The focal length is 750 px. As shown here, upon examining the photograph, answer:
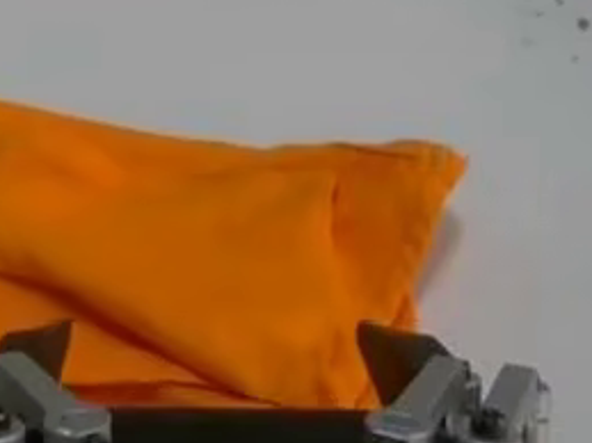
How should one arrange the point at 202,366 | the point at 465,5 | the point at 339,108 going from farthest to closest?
the point at 465,5 > the point at 339,108 > the point at 202,366

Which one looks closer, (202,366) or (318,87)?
(202,366)

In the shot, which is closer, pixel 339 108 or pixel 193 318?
pixel 193 318

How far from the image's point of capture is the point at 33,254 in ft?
0.955

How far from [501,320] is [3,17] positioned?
323 mm

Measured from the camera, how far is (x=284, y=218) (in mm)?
324

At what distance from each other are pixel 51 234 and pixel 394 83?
231 millimetres

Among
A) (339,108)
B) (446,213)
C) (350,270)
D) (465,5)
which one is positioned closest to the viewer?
(350,270)

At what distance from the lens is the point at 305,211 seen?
1.070 ft

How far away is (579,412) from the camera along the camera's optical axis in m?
0.307

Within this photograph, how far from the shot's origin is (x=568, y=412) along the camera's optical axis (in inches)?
12.05

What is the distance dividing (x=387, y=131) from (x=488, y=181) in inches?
2.24

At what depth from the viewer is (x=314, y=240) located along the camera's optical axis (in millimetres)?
318

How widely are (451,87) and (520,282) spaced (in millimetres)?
147

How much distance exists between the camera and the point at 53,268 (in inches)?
11.34

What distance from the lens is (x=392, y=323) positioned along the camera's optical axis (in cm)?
31.2

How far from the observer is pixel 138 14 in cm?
45.2

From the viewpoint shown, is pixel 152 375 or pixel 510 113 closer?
pixel 152 375

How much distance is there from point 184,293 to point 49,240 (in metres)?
0.061

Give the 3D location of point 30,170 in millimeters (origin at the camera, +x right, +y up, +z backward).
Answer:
(-120, 23, -325)

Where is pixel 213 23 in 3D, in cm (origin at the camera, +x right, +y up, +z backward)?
(-5.2, 12.4, -46.0)

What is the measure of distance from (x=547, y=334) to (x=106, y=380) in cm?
18.2

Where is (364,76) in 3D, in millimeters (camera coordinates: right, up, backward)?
(39, 86, -446)
